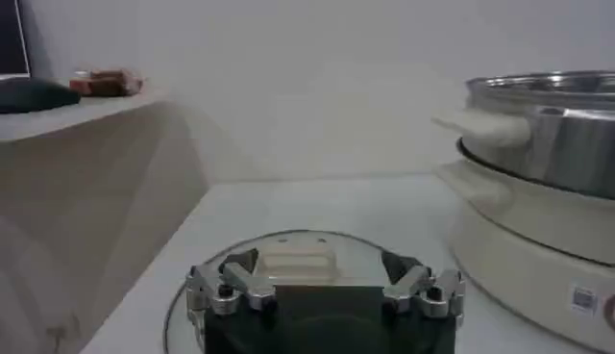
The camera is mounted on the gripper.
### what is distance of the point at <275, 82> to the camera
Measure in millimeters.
646 mm

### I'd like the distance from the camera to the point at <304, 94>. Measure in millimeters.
651 mm

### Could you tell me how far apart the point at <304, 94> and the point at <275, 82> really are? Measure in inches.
2.5 in

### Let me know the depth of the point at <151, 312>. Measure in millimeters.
341 mm

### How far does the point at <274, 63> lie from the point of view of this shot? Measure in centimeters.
63.3 cm

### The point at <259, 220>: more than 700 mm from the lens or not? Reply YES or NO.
NO

